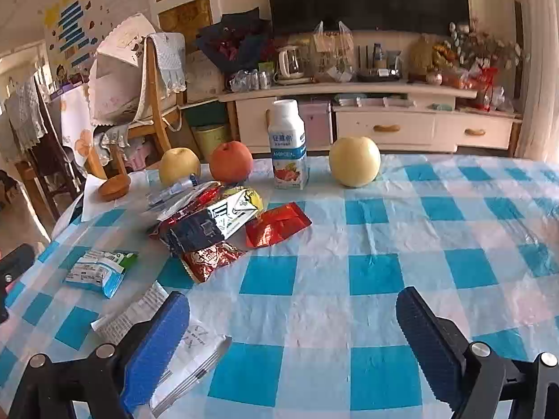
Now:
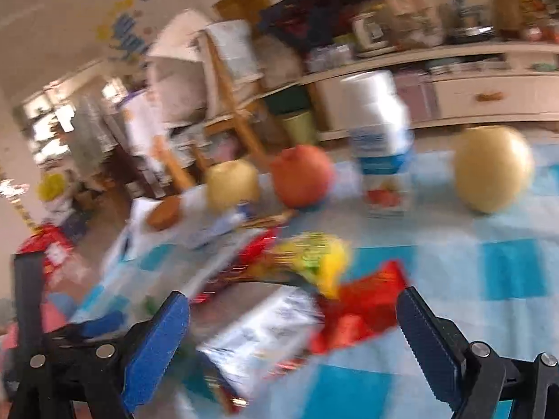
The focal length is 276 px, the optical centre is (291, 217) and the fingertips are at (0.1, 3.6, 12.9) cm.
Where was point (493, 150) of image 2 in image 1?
[356, 149]
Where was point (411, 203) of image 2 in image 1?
[304, 180]
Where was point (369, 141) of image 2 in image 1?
[281, 139]
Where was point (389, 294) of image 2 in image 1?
[290, 214]
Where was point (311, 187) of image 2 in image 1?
[239, 170]
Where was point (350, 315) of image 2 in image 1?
[268, 226]
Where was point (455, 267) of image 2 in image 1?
[330, 210]
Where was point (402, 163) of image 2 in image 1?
[301, 154]
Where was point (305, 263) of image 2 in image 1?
[241, 199]
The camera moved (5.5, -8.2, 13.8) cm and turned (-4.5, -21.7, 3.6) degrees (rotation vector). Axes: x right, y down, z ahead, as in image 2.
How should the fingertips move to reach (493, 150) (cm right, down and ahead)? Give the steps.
In image 1: (356, 149)
Lens distortion: too large to triangulate
Estimated depth ≈ 17.0 cm
Right of the camera ≈ 16.0 cm
Down from the camera ≈ -5.3 cm
Offset = (right, down, depth) - fingertips = (16.0, -5.3, 17.0) - (0.1, 3.6, 12.9) = (15.9, -8.9, 4.1) cm
Between the fingers? no
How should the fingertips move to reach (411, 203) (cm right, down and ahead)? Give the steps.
In image 1: (304, 180)
Lens distortion: small
Corrected for the turn = (304, 180) rotated by (4.5, 21.7, -3.6) degrees = (414, 148)
Parallax in y = 148 - 203 = -55 px
Pixels from centre = 148 - 217 = -69 px
Depth = (focal length · move down - pixels from centre · move ahead) / parallax = (276 · (-8.2) - (-69) · 13.8) / (-55) = (-2263.2 - (-952.2)) / (-55) = -1311 / (-55) = 23.8 cm
Right of the camera ≈ 11.1 cm
Down from the camera ≈ -1.2 cm
Offset = (right, down, depth) - fingertips = (11.1, -1.2, 23.8) - (0.1, 3.6, 12.9) = (11.0, -4.8, 10.9) cm
Between the fingers? no
